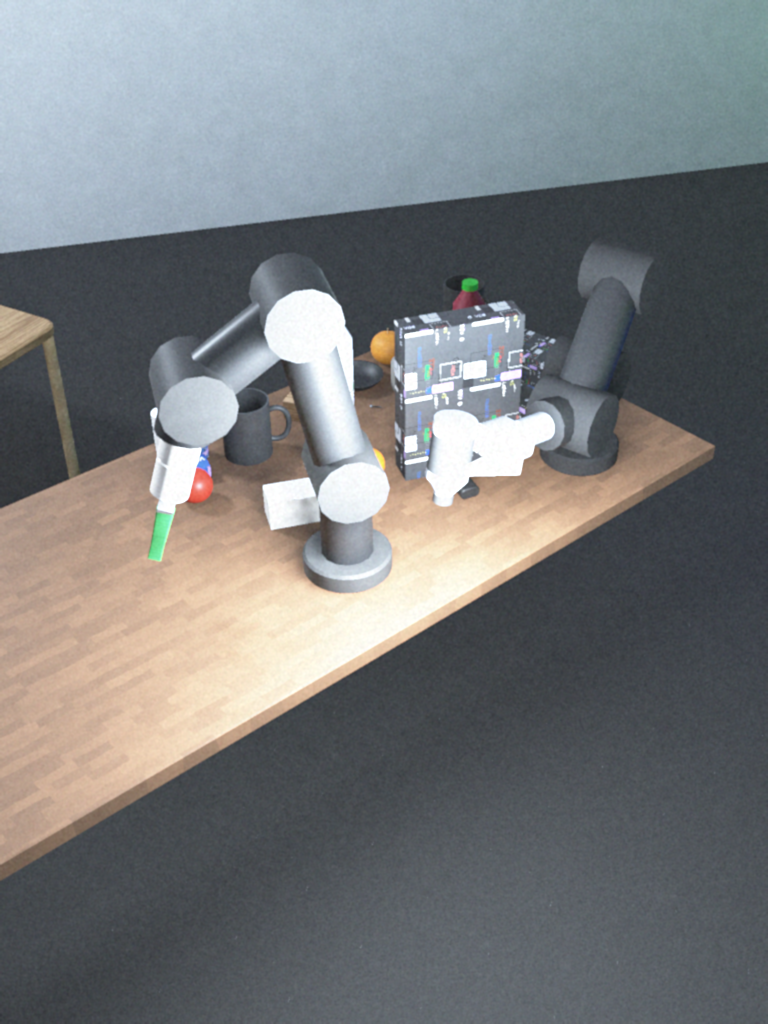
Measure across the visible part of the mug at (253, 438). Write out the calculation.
Real size ≈ 12.5 cm
Edge pixels: (246, 465), (267, 396)
Size in the image = sqrt((267 - 246)^2 + (465 - 396)^2) = 72 px
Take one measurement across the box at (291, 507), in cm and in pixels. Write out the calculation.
Real size ≈ 7.4 cm
Edge pixels: (287, 481), (295, 525)
Size in the image = sqrt((295 - 287)^2 + (525 - 481)^2) = 45 px
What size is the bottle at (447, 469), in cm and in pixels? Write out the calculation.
Real size ≈ 14.2 cm
Edge pixels: (441, 505), (457, 410)
Size in the image = sqrt((457 - 441)^2 + (505 - 410)^2) = 96 px
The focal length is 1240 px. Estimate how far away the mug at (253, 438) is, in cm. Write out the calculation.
Distance = focal length * real size / size in the image = 1240 * 12.5 / 72 = 215.3 cm
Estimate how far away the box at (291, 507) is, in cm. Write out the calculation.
Distance = focal length * real size / size in the image = 1240 * 7.4 / 45 = 203.9 cm
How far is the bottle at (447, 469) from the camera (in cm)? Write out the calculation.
Distance = focal length * real size / size in the image = 1240 * 14.2 / 96 = 183.4 cm
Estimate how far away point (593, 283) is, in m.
2.045
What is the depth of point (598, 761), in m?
2.431
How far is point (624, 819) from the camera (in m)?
2.316
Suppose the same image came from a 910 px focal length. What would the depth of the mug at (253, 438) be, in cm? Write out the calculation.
Distance = focal length * real size / size in the image = 910 * 12.5 / 72 = 158.0 cm
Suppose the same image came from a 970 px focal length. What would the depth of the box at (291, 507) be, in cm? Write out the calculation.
Distance = focal length * real size / size in the image = 970 * 7.4 / 45 = 159.5 cm
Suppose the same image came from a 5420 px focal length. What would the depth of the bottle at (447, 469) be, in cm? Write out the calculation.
Distance = focal length * real size / size in the image = 5420 * 14.2 / 96 = 801.7 cm
